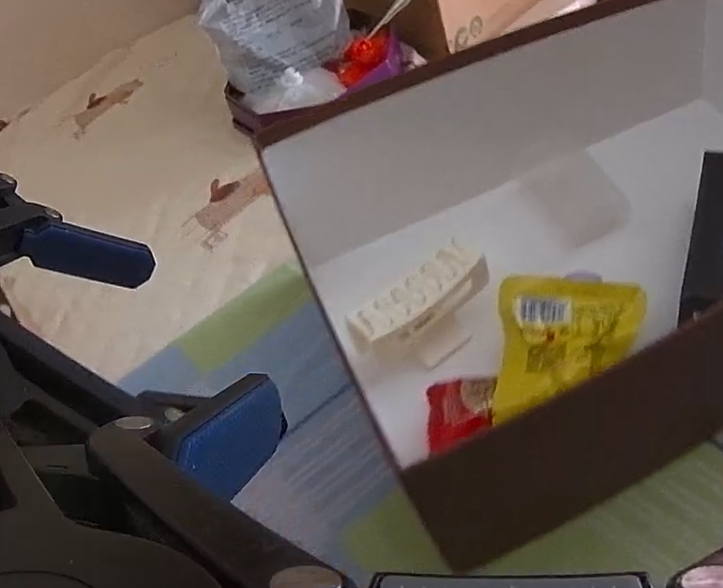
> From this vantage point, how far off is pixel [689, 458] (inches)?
approx. 13.0 in
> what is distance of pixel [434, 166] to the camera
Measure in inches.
approx. 18.5 in
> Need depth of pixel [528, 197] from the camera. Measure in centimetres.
approx. 48.6 cm
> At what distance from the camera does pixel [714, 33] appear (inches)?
approx. 17.6 in
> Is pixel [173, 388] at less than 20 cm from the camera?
nope
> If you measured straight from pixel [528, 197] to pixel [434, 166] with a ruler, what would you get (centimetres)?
approx. 7.3 cm
